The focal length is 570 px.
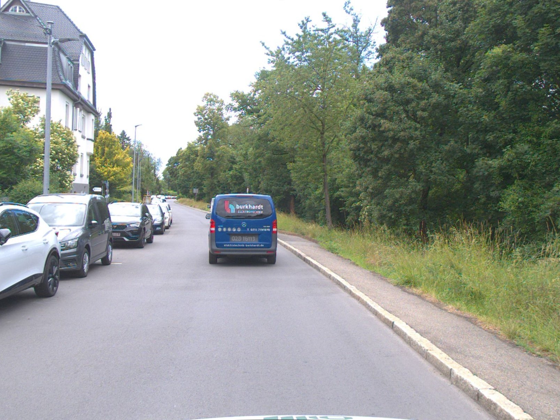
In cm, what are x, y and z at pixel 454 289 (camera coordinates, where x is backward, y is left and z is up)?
(-1062, -328, -142)

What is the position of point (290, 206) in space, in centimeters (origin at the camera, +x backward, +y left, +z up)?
(-6826, -125, 40)

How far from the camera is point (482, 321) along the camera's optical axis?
283 inches

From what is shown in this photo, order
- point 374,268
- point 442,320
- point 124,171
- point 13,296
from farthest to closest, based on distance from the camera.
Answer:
point 124,171 > point 374,268 > point 13,296 > point 442,320

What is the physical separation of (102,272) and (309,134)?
26432mm

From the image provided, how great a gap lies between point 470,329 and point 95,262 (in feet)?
30.0

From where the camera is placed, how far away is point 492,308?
25.8 ft

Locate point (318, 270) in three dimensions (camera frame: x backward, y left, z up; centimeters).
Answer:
(-1322, -90, -134)

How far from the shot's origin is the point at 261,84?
34.7 m

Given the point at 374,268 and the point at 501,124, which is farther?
the point at 501,124

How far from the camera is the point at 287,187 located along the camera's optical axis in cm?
6670

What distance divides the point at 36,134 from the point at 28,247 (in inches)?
1148

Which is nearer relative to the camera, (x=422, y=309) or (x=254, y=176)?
(x=422, y=309)

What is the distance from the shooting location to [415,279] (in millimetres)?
11506

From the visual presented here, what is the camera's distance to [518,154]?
1747cm

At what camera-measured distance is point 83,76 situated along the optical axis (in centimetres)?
4875

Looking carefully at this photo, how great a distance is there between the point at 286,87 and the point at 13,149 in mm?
16678

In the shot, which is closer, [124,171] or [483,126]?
[483,126]

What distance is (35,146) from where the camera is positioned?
1174 inches

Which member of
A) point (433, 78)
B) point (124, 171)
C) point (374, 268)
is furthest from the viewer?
point (124, 171)

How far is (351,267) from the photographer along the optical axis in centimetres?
1364

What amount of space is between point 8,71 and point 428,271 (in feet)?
122

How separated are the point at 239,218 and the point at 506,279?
717 centimetres
